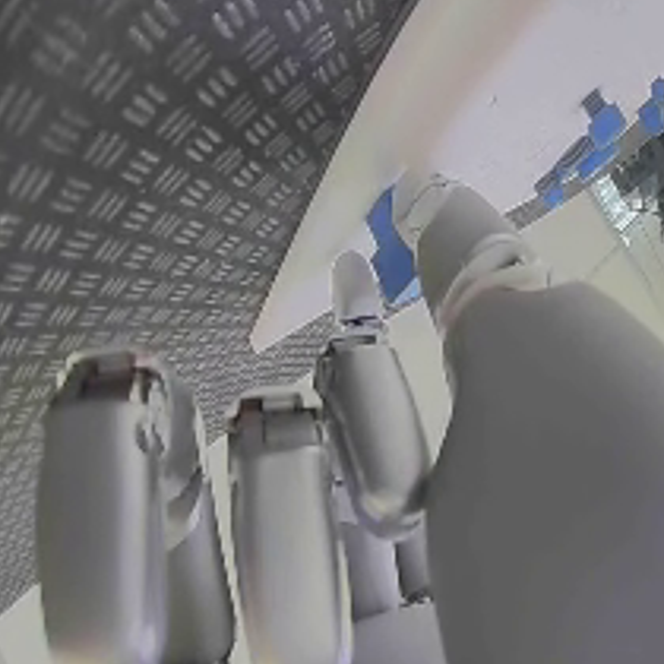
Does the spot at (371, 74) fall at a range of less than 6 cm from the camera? no
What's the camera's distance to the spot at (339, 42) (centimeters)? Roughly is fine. Looks like 8 cm.
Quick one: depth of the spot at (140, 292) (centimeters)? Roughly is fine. Estimated at 11 cm.
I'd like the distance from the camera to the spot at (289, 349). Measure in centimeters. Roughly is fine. 26 cm, roughly.
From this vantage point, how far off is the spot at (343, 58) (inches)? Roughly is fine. The depth is 3 in.
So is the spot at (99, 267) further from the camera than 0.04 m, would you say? yes
